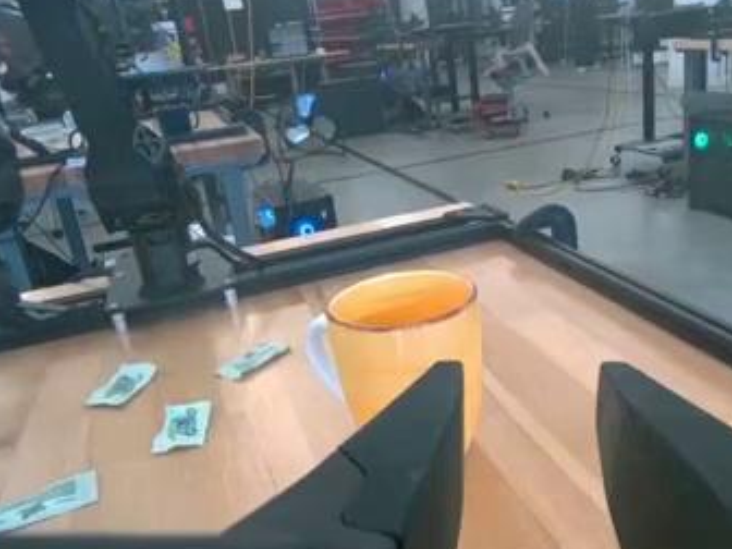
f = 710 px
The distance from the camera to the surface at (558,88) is 4.97 meters.
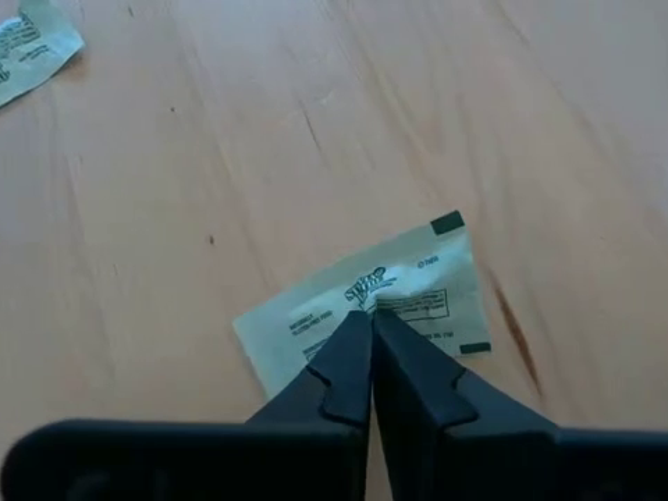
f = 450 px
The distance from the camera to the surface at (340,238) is 0.12 meters.
